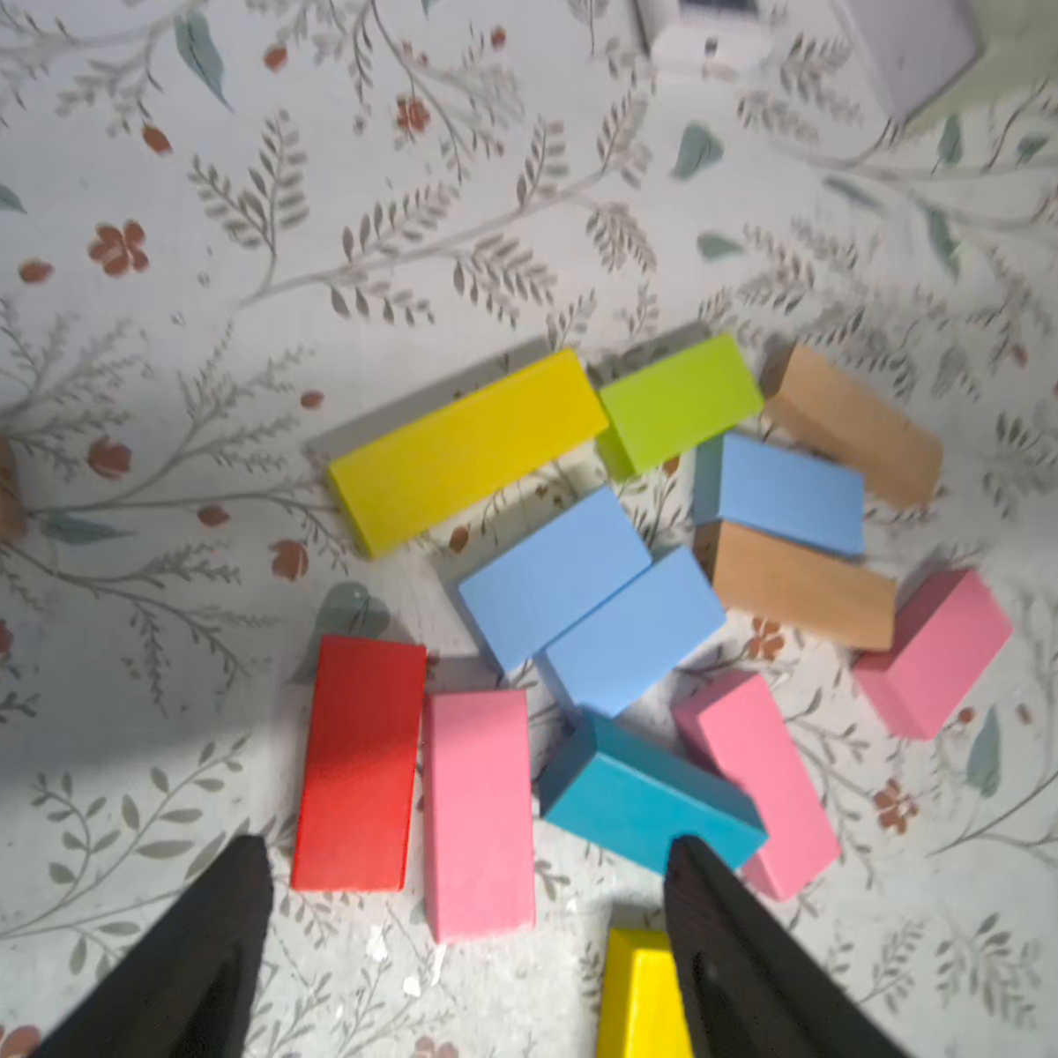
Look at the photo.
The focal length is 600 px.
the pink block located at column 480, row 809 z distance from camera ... 6.5 inches
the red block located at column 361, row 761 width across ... 1.2 inches
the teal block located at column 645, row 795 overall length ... 2.5 inches
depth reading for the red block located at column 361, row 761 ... 6.2 inches
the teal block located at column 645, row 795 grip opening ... 1.3 inches
